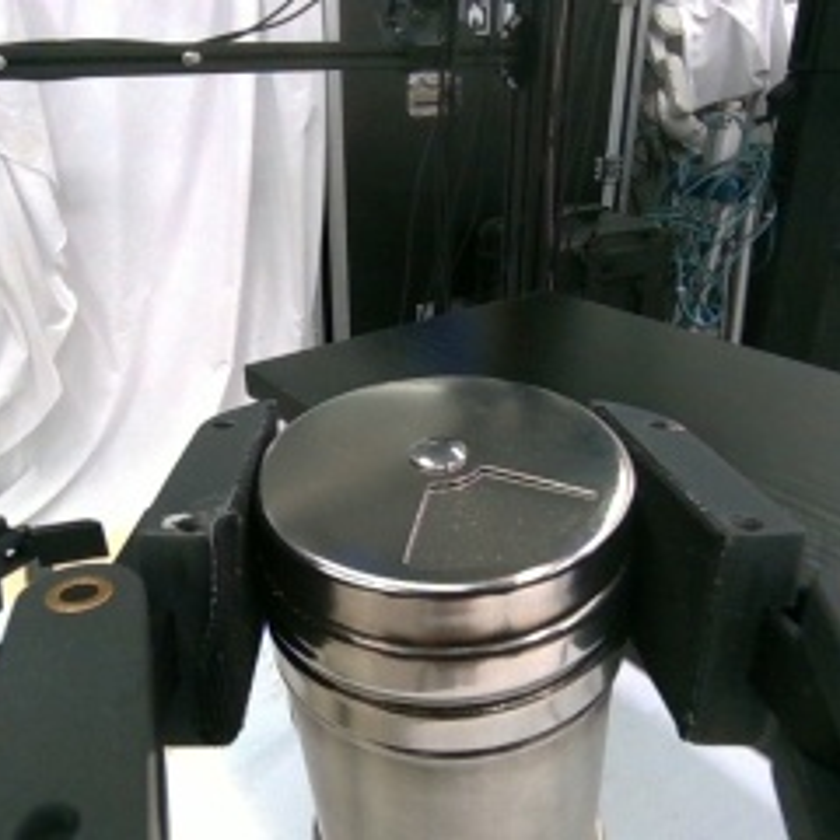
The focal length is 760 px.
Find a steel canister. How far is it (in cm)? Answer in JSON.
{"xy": [449, 481], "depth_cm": 8.2}
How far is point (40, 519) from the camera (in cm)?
182.8
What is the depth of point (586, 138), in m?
2.303
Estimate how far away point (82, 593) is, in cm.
6.8
